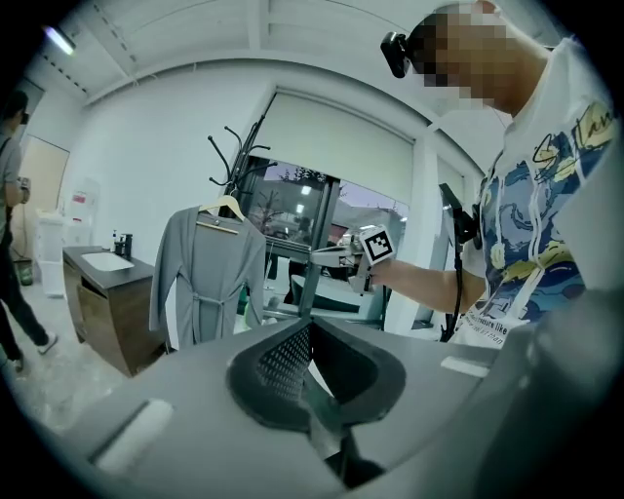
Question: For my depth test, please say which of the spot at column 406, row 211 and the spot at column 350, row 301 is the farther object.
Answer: The spot at column 350, row 301.

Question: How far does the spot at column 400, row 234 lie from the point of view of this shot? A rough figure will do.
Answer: 1.4 m.

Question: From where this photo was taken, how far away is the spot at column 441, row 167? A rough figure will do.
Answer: 1.3 m.

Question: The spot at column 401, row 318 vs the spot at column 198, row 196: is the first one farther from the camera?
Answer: Yes.

